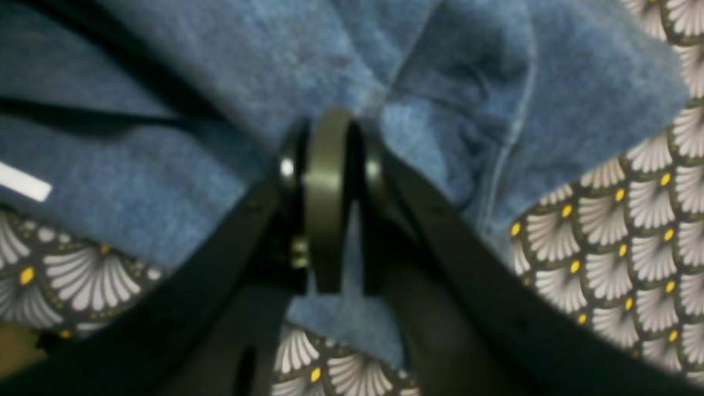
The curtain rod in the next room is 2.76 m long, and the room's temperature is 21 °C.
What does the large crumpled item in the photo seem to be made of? It seems to be made of soft fabric.
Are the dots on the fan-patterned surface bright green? No, the dots on the fan-patterned surface are yellow.
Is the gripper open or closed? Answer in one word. Closed
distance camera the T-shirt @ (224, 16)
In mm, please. 119
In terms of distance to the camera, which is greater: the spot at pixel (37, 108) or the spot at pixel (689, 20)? spot at pixel (689, 20)
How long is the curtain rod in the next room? The curtain rod in the next room is 2.76 m long.
